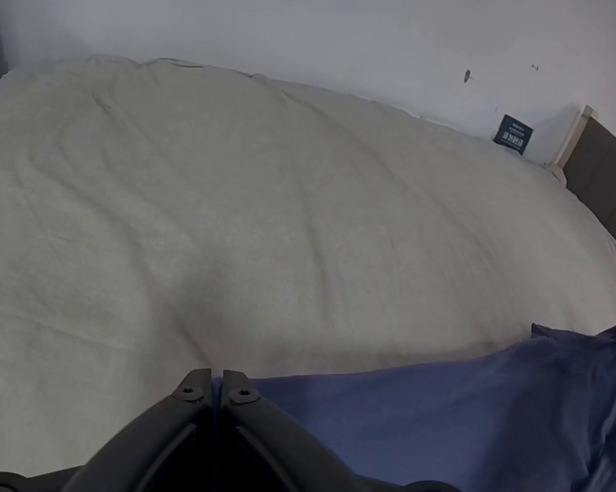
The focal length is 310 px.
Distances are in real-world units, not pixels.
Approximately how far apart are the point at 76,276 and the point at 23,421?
0.141 meters

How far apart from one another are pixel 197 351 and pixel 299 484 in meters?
0.199

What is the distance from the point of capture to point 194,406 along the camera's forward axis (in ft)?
0.255

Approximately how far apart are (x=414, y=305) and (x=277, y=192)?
21.7cm

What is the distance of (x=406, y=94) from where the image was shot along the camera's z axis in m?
0.909

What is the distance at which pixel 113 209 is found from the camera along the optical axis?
292mm

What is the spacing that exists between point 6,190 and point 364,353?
45.5 centimetres

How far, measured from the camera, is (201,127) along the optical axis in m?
0.467

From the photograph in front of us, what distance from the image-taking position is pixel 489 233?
0.505 metres

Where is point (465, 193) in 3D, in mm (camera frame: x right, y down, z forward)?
(320, -99, 582)

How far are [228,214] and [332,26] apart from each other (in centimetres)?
73.1

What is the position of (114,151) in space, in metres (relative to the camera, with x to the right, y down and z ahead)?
(-0.265, -0.135, 0.362)

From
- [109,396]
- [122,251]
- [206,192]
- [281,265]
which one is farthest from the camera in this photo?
[206,192]

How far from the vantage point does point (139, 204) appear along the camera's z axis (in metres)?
0.309

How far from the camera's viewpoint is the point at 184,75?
2.083ft

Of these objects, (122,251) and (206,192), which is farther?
(206,192)

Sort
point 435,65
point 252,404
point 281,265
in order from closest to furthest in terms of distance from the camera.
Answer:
point 252,404 → point 281,265 → point 435,65

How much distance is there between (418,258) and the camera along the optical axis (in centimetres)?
39.6

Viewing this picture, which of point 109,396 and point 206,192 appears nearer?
point 109,396

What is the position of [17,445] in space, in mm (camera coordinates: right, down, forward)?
(-192, 153, 122)

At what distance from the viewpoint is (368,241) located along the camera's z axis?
0.387 metres

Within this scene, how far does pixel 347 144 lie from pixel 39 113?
58.7cm

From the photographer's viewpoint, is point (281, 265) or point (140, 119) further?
point (140, 119)
